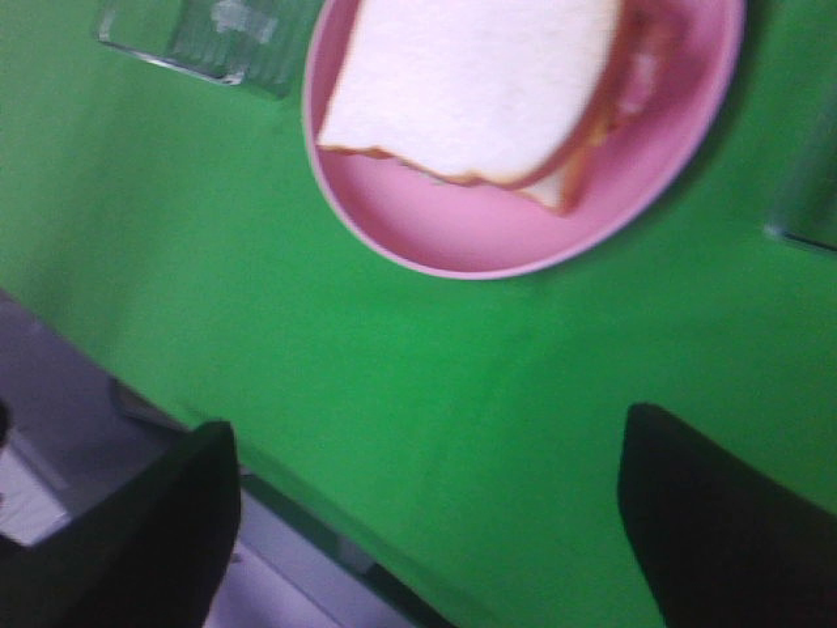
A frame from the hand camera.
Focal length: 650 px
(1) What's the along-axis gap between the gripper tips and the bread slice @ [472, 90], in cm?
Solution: Roughly 18.5 cm.
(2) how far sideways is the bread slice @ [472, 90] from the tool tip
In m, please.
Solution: 0.026 m right.
